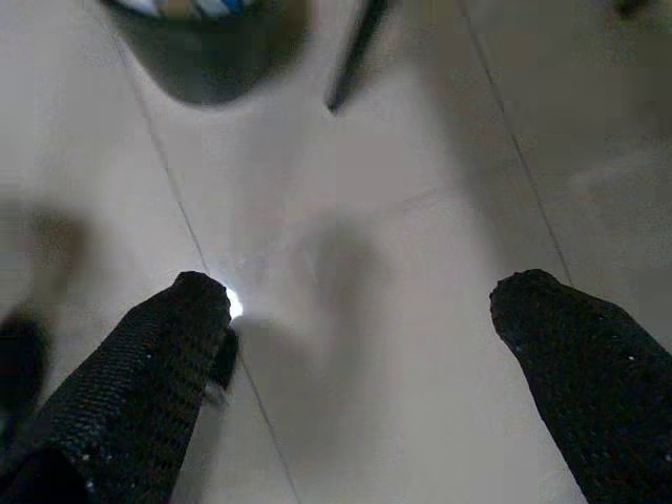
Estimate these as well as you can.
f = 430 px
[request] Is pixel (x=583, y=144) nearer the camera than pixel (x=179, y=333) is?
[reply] no
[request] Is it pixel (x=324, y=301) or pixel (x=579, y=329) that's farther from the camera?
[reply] pixel (x=324, y=301)
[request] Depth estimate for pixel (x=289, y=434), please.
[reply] approximately 0.631 m
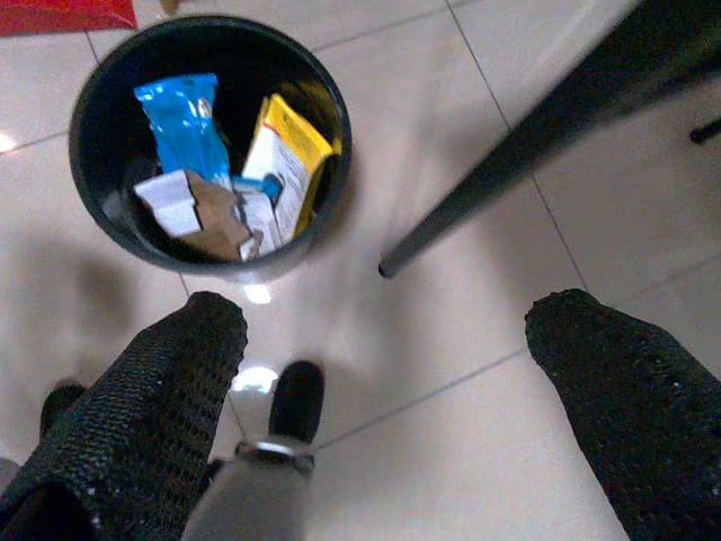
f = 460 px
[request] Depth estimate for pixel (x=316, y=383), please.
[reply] approximately 0.622 m
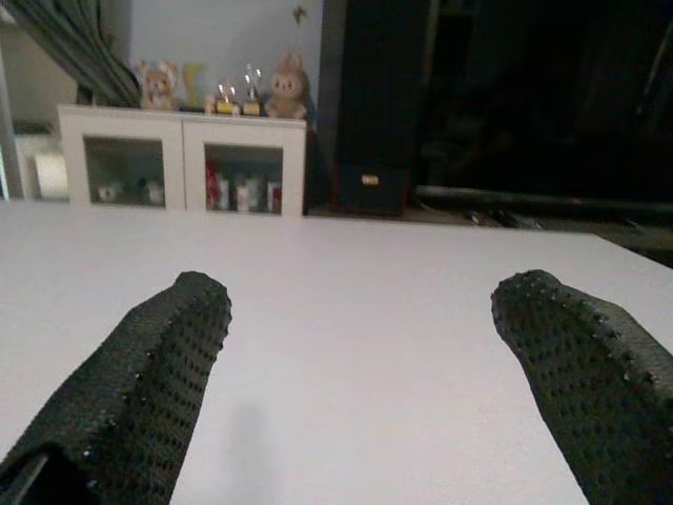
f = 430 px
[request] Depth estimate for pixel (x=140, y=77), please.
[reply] approximately 1.427 m
